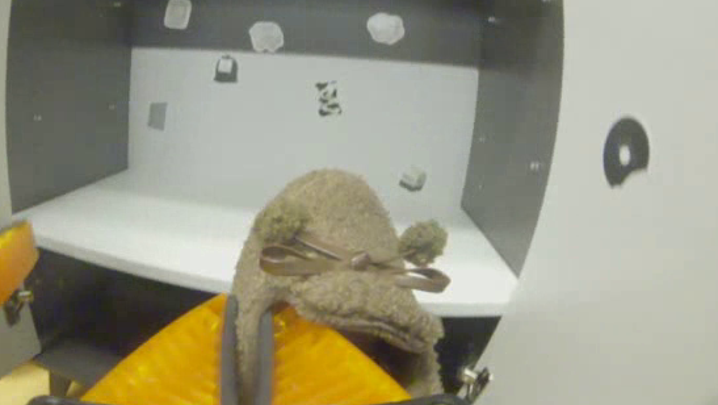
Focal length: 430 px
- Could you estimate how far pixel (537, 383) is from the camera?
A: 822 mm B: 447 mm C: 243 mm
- C
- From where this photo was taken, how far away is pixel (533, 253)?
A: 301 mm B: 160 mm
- A
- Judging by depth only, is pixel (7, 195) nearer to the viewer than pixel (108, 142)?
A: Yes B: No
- A
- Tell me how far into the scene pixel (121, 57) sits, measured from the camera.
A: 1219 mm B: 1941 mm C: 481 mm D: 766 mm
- C
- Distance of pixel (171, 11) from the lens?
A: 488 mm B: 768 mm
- A
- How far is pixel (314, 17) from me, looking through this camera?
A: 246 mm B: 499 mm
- B
